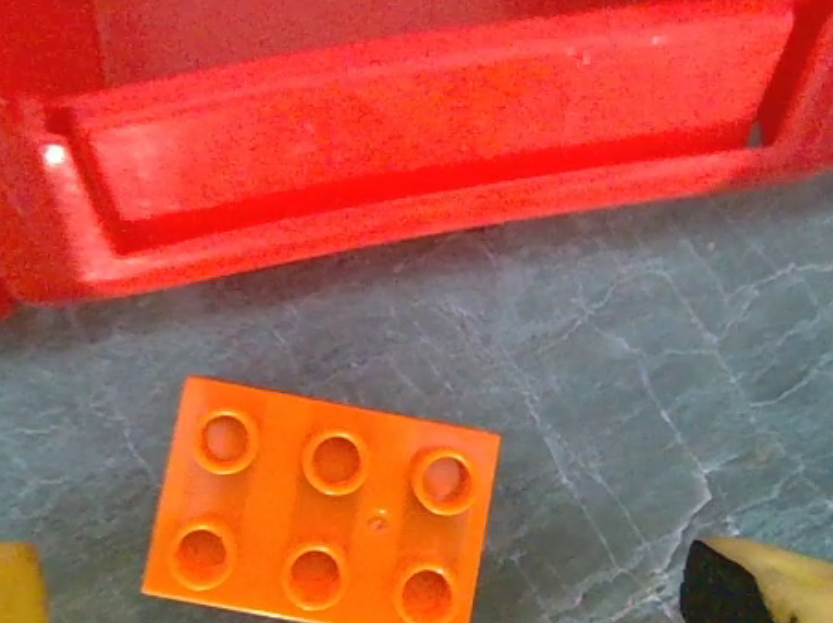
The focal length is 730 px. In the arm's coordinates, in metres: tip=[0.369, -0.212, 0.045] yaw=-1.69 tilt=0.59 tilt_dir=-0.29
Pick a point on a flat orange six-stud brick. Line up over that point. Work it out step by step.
Flat orange six-stud brick: at (322, 511)
Spot straight below the gripper: (348, 562)
Offset right in the picture ≈ -0.004 m
Offset up in the picture ≈ 0.008 m
Picture right, in the arm's axes = (cos(yaw), sin(yaw)) = (cos(-1.69), sin(-1.69)) = (-0.119, -0.993)
Picture up, in the arm's axes = (-sin(yaw), cos(yaw)) = (0.993, -0.119)
Move = offset right * picture right + offset up * picture up = -0.004 * (-0.119, -0.993) + 0.008 * (0.993, -0.119) = (0.008, 0.003) m
Target = tip + move = (0.369, -0.212) + (0.008, 0.003) = (0.377, -0.209) m
Length of the move = sqrt(0.008^2 + 0.003^2) = 0.009 m
Lined up before the move (within 0.02 m)? 0.009 < 0.02, so yes
